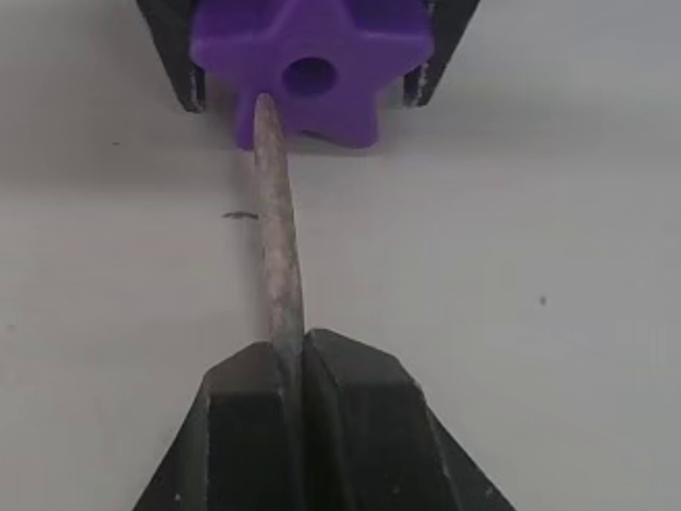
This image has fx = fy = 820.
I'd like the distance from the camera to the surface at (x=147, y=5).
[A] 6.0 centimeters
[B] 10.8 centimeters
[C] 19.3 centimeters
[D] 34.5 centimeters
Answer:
[B]
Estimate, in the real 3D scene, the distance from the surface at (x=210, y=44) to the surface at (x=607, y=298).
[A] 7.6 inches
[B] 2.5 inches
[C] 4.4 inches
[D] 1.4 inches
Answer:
[B]
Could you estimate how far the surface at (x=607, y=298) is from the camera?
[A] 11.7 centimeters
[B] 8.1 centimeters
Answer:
[A]
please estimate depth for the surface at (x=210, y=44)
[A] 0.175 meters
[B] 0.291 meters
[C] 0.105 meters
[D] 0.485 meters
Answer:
[C]
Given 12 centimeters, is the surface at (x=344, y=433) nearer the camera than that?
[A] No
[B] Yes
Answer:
[B]
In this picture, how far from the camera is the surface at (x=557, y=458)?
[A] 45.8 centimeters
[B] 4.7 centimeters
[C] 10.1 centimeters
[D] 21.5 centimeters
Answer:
[C]
